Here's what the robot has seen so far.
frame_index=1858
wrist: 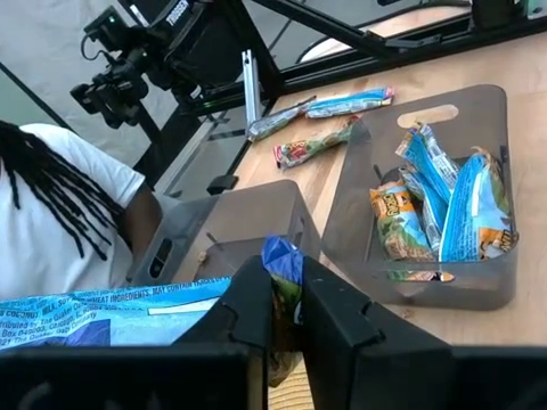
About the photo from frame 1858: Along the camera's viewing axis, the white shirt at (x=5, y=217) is 0.523m out.
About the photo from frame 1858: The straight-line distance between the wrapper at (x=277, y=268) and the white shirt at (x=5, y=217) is 0.591m.
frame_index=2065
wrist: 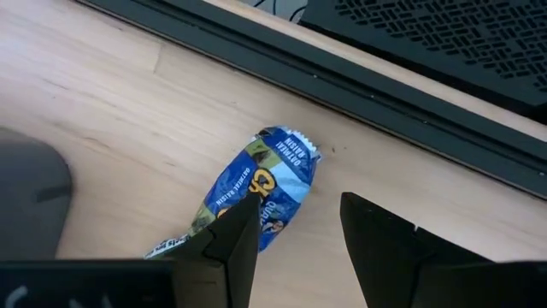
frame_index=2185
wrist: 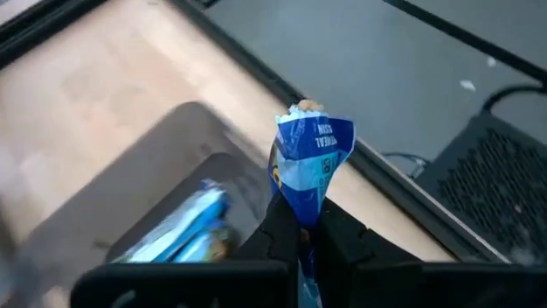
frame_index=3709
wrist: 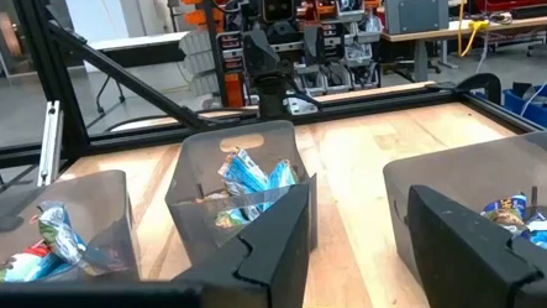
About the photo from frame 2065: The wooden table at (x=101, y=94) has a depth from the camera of 0.141m.
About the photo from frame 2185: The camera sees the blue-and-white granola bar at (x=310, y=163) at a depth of 0.085m.
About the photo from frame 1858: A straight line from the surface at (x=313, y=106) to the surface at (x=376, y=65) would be 0.117m long.
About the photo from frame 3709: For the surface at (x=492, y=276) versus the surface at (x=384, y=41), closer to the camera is the surface at (x=492, y=276).
